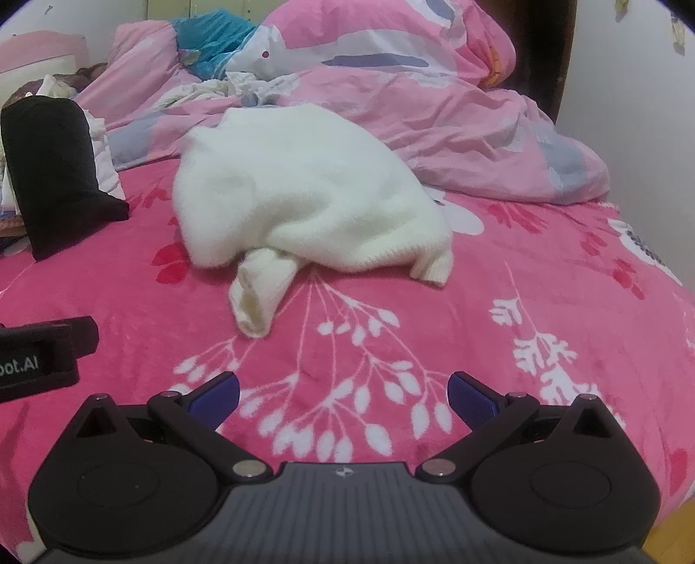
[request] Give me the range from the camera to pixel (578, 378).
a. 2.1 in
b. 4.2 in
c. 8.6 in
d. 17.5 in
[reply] c
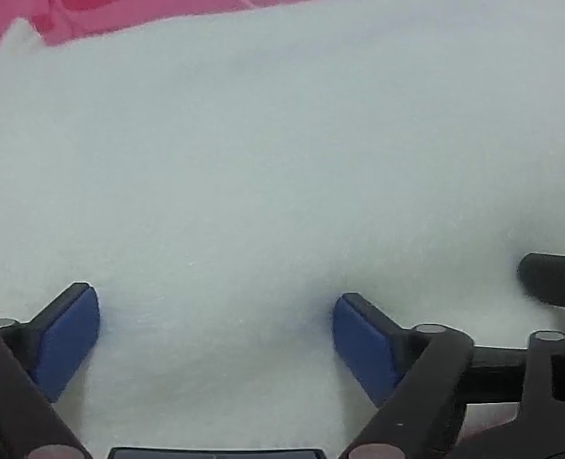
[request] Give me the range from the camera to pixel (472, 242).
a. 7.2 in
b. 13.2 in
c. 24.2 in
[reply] a
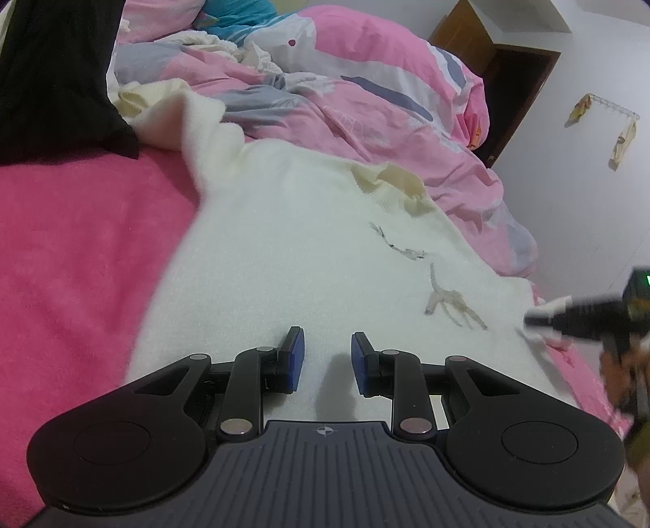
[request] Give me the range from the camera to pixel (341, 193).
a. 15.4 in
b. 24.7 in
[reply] a
